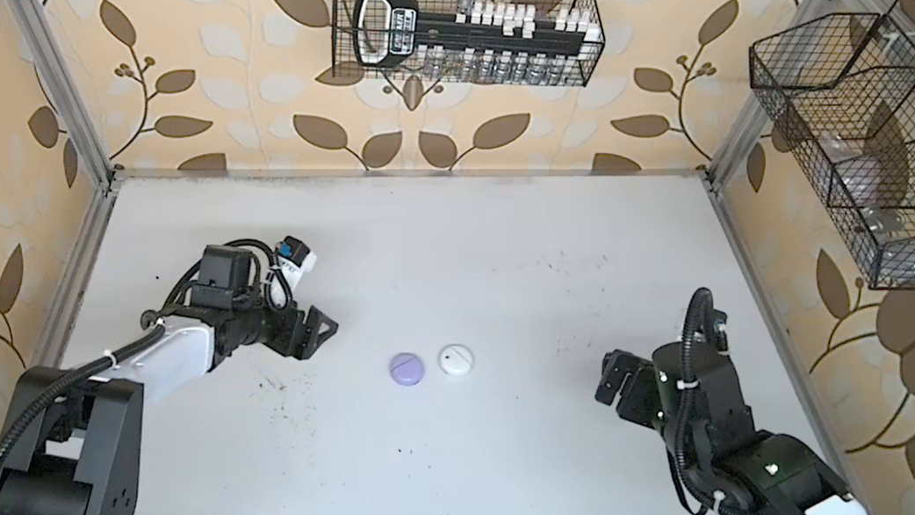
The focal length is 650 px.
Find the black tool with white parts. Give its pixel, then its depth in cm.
(391, 25), 84.7 cm
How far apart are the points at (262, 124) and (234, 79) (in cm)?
10.6
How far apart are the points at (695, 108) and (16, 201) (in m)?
1.148
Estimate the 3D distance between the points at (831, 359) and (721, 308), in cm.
44.3
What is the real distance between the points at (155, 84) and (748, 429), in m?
0.989
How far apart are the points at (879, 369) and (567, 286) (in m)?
0.424
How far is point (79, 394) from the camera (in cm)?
50.8
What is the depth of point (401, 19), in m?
0.837
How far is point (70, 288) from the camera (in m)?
1.121
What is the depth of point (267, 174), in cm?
124.4
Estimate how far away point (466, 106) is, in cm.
114.4
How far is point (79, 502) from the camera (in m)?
0.460
